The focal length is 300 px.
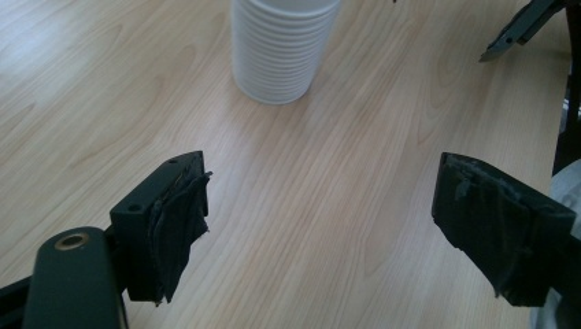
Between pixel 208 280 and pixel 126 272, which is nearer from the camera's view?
pixel 126 272

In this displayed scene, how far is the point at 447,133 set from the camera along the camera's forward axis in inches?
10.89

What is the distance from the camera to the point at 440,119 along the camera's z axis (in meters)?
0.281

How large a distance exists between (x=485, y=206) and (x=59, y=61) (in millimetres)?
307

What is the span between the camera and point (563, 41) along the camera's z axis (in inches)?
13.87

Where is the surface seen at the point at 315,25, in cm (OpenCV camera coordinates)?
(1.6, -8.7, 18.6)

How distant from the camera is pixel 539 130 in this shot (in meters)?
0.296

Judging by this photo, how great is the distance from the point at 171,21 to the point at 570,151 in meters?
0.435

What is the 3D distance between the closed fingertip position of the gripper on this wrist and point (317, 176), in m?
0.127

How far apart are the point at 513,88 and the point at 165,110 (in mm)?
346

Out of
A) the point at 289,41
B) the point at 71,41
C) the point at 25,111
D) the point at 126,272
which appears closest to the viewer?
the point at 126,272

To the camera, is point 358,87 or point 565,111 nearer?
point 358,87

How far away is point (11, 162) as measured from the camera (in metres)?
0.208

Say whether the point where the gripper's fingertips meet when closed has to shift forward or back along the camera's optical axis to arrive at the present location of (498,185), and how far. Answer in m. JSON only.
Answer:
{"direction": "back", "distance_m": 0.041}

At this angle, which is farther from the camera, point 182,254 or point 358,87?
point 358,87

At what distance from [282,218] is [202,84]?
134 mm

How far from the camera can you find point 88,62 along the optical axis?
0.246m

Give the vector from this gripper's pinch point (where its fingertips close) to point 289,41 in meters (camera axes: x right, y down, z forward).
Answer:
(-0.010, -0.087, 0.078)

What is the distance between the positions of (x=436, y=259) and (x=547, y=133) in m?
0.191

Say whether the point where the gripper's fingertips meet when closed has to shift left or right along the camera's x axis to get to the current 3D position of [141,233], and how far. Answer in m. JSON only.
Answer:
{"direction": "left", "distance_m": 0.042}

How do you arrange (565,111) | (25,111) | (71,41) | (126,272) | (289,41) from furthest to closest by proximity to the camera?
(565,111)
(71,41)
(25,111)
(289,41)
(126,272)

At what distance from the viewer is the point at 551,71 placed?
330 mm

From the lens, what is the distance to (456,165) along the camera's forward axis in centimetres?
8.5

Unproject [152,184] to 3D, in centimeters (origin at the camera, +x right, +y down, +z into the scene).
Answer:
(-3.5, 0.5, 7.6)

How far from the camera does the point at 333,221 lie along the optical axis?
229 mm

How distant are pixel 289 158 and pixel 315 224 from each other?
0.056 m

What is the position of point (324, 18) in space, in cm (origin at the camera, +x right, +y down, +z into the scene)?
(2.1, -9.2, 18.6)
